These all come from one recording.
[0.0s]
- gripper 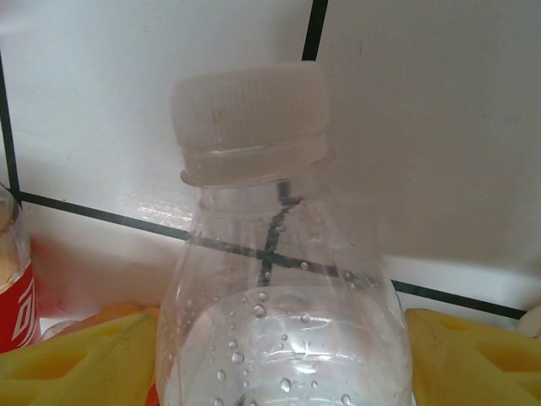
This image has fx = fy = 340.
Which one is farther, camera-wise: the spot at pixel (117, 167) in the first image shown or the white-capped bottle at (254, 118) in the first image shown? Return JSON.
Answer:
{"answer": "spot at pixel (117, 167) in the first image shown"}
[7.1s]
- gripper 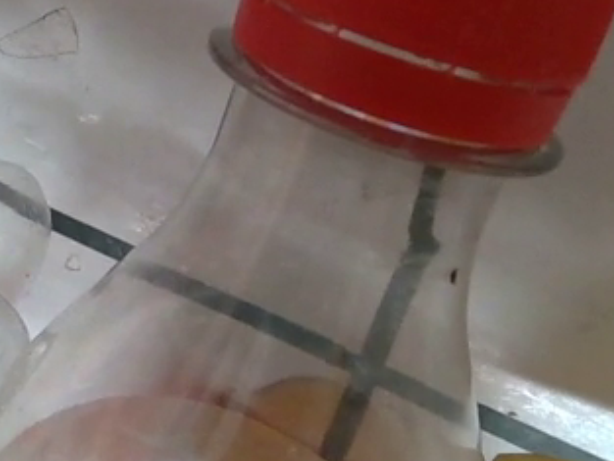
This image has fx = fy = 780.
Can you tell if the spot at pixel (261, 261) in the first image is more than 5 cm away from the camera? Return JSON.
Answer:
{"answer": true}
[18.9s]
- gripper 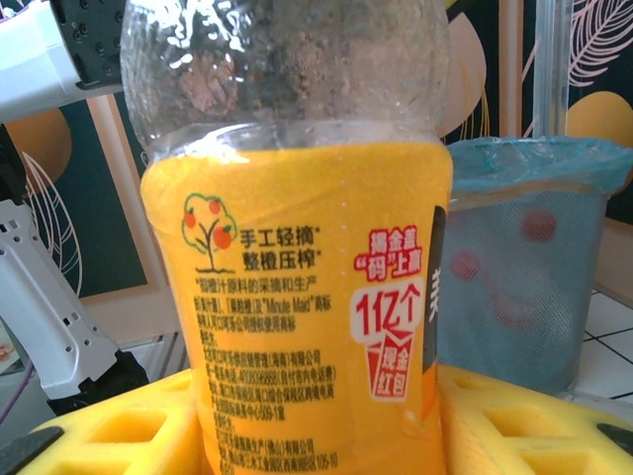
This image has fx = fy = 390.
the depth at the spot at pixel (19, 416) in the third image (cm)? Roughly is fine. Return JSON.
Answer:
{"answer_cm": 57}
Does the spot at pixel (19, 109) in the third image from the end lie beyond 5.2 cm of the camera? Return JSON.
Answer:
{"answer": true}
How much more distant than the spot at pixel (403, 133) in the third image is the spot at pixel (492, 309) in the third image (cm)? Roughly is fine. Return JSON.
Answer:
{"answer_cm": 34}
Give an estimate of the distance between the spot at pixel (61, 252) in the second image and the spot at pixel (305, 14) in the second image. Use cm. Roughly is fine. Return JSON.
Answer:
{"answer_cm": 7}
